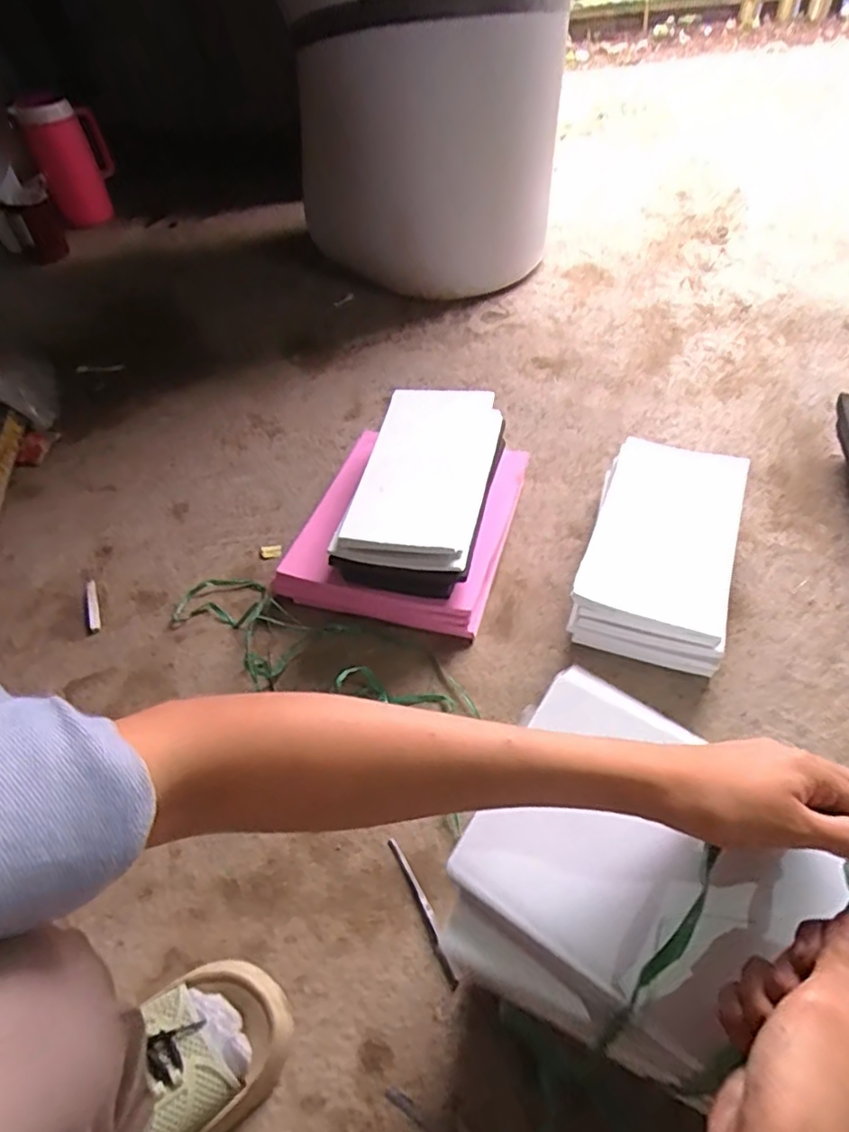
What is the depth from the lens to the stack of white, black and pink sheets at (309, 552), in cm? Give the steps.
Opposite edges: (279, 561), (486, 605)
Real size across the line of sight ≈ 27.2 cm
Apparent size = √((486 - 279)² + (605 - 561)²) = 212 px
Focal length ≈ 600 px
Distance = focal length · real size / apparent size = 600 · 27.2 / 212 = 77.0 cm
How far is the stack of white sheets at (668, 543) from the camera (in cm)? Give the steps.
Opposite edges: (680, 448), (640, 661)
Real size across the line of sight ≈ 25.7 cm
Apparent size = √((680 - 640)² + (661 - 448)²) = 217 px
Distance = focal length · real size / apparent size = 600 · 25.7 / 217 = 71.1 cm
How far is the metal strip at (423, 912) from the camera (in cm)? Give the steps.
Opposite edges: (391, 838), (457, 988)
Real size across the line of sight ≈ 14.3 cm
Apparent size = √((457 - 391)² + (988 - 838)²) = 164 px
Distance = focal length · real size / apparent size = 600 · 14.3 / 164 = 52.3 cm
